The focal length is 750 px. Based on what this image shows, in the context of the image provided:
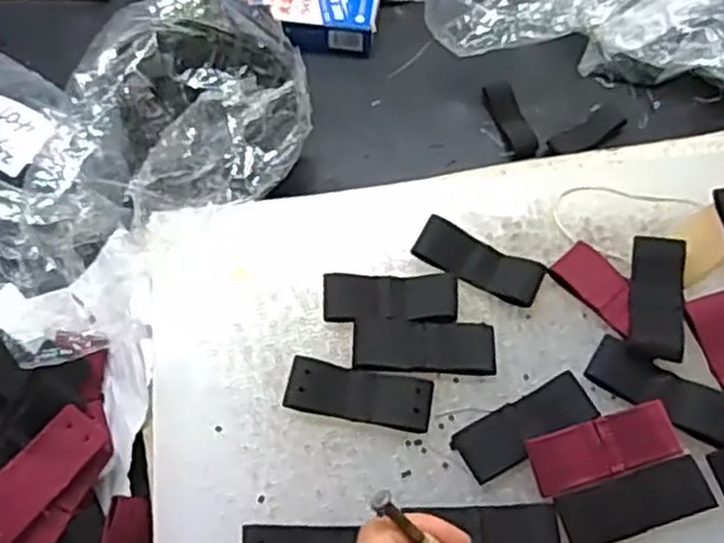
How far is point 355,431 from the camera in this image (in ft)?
1.14

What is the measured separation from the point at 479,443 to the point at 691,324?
4.85 inches

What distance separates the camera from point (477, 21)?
0.50 metres

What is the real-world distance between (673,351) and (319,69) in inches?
11.50

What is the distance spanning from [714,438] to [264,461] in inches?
8.03

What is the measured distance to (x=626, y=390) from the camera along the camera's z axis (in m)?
0.36

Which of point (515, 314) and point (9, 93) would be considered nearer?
point (515, 314)

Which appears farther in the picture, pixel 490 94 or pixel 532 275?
pixel 490 94

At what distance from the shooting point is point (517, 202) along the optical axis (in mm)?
408

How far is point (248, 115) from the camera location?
1.134 ft

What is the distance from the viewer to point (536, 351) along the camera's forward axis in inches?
14.52

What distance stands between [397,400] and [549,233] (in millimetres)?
126

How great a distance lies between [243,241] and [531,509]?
19.2 cm

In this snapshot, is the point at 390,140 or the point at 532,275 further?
the point at 390,140

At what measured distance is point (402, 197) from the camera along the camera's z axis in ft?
1.37

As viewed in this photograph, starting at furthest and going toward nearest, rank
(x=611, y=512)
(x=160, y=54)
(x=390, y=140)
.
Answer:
(x=390, y=140) → (x=160, y=54) → (x=611, y=512)

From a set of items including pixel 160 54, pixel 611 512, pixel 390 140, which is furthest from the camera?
pixel 390 140

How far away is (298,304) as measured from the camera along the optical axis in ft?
1.24

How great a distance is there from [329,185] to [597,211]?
0.531ft

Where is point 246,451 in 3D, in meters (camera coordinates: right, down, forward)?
(-0.052, 0.082, 0.342)

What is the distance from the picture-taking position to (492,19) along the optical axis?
496 millimetres

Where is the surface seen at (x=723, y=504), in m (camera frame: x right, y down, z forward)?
(0.159, 0.103, 0.331)

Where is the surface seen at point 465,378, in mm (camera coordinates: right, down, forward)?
(50, 52, 361)
